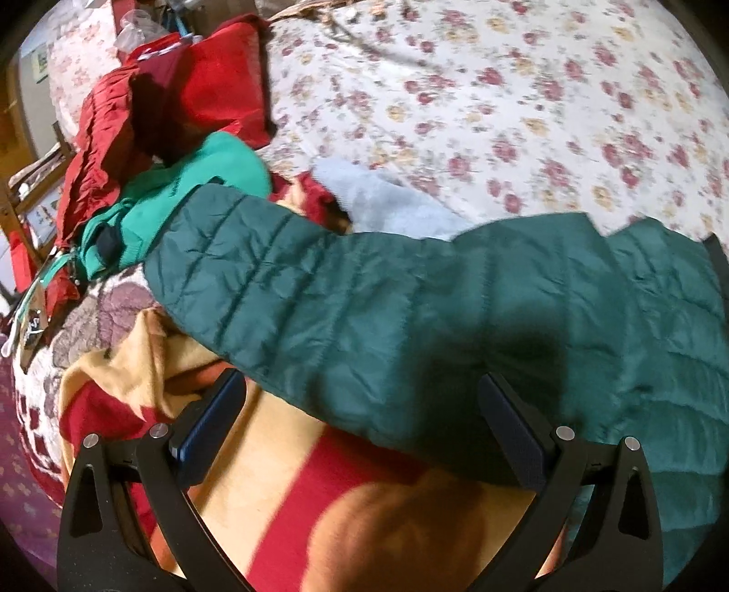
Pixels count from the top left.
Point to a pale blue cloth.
377,205
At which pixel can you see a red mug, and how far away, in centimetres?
I'd need a view that shows the red mug, and this one doesn't.
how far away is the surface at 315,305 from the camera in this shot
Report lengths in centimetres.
20.1 centimeters.
